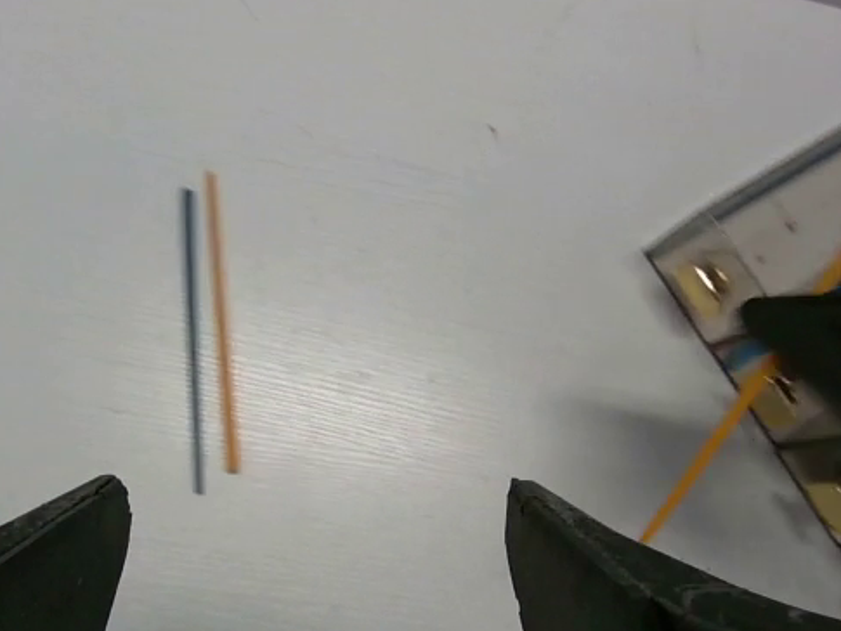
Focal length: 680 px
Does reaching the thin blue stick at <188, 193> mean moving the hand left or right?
left
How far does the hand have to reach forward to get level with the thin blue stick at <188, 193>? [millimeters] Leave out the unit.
293
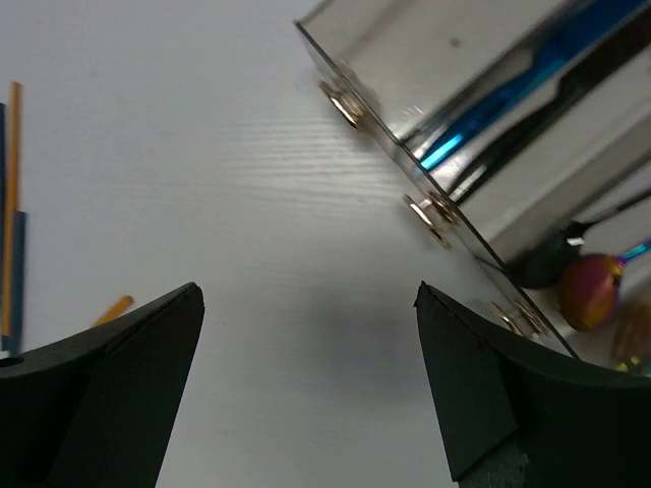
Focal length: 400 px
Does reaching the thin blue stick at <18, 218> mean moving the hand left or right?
left
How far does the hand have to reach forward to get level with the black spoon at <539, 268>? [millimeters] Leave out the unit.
58
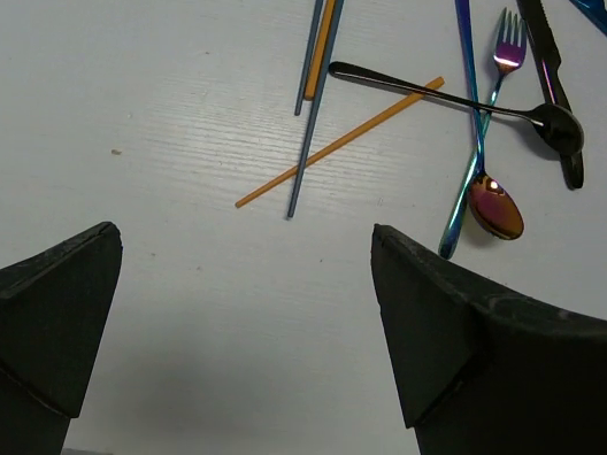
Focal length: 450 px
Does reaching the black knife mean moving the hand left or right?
right
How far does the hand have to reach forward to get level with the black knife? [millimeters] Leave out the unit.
230
